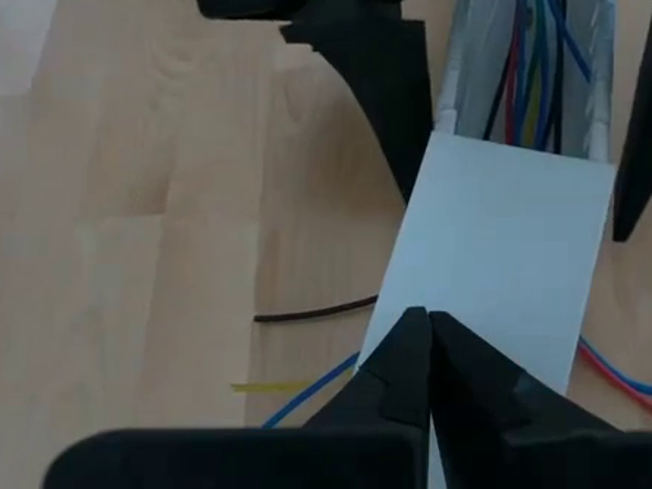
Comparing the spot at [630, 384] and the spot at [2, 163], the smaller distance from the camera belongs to the spot at [630, 384].
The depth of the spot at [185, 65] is 290mm.
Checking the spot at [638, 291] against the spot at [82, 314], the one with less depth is the spot at [638, 291].
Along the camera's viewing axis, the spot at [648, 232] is 177mm out.
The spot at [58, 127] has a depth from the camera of 296mm.
